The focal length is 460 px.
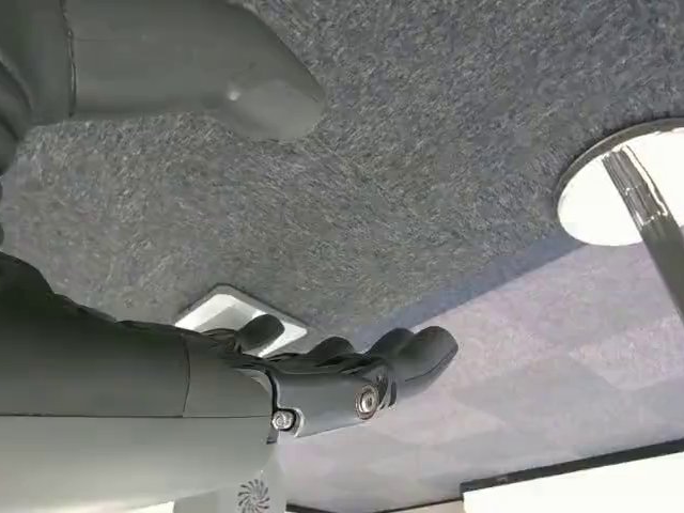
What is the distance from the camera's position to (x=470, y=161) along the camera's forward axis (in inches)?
34.23

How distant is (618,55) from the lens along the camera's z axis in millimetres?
716

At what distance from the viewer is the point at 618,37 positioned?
69.6cm

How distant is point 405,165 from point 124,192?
1.873 feet

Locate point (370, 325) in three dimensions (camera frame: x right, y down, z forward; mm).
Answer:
(79, 194, 1303)

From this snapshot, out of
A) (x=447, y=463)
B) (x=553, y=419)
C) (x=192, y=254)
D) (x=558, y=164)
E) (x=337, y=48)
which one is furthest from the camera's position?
(x=447, y=463)

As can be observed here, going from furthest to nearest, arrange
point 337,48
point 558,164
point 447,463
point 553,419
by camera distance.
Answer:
1. point 447,463
2. point 553,419
3. point 558,164
4. point 337,48

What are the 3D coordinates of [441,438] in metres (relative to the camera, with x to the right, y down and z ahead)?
(0.414, 0.757, 1.919)

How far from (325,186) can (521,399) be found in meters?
1.142

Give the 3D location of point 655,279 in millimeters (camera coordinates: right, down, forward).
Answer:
(753, 56, 1123)

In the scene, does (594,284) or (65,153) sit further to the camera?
(594,284)

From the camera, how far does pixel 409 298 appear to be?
1195mm

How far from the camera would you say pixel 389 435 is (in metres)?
1.899

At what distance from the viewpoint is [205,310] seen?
4.001ft

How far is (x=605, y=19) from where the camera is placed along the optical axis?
677 mm

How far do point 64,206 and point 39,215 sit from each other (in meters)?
0.076

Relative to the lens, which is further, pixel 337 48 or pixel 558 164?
pixel 558 164

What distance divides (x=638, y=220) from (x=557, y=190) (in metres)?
0.151

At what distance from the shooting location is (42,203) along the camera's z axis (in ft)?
3.167

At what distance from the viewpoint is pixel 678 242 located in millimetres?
762

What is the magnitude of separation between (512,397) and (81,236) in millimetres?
1414

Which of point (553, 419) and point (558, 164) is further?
point (553, 419)

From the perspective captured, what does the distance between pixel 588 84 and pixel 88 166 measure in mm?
907
